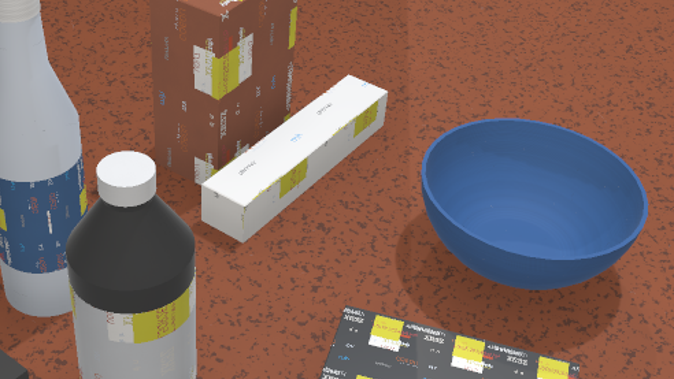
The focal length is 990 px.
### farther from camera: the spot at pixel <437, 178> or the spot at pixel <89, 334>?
the spot at pixel <437, 178>

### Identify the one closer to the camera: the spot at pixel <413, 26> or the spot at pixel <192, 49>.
the spot at pixel <192, 49>

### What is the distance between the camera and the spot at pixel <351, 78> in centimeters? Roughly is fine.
84 cm

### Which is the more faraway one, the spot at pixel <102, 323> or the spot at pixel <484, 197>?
the spot at pixel <484, 197>

